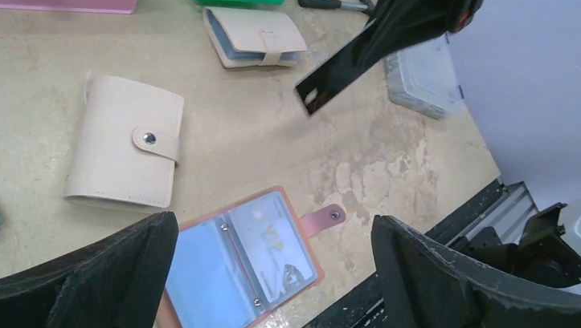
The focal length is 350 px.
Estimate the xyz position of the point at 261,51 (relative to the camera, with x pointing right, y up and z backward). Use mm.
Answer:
(-31, 122, -375)

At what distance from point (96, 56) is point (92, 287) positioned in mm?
285

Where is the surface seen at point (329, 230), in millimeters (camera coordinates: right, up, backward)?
(43, -74, -385)

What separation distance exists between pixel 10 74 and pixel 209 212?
0.622ft

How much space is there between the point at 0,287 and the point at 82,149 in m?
0.208

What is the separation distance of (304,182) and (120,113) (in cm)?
20.0

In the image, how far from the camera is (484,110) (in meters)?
0.701

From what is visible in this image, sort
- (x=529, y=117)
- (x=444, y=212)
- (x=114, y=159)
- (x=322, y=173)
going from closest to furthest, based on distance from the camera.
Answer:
(x=114, y=159), (x=322, y=173), (x=444, y=212), (x=529, y=117)

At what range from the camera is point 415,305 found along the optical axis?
10.0 cm

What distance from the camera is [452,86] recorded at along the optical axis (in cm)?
57.0

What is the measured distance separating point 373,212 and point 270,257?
0.169 metres

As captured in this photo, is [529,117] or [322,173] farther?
[529,117]

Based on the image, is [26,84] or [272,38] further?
[272,38]

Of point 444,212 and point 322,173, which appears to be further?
point 444,212

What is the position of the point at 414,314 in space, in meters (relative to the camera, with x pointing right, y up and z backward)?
(0.036, -0.044, -0.100)

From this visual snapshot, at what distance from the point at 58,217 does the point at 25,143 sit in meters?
0.061

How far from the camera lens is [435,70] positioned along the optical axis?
0.562 metres

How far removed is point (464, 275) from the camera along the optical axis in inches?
3.21

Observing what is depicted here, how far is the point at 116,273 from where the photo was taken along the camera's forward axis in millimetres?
97

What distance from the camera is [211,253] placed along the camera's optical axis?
0.296 m

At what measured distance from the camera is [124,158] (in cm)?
26.3

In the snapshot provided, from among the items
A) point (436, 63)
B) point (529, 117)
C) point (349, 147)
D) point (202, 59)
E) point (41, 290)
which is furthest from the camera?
point (529, 117)

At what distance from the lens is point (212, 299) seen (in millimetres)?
282
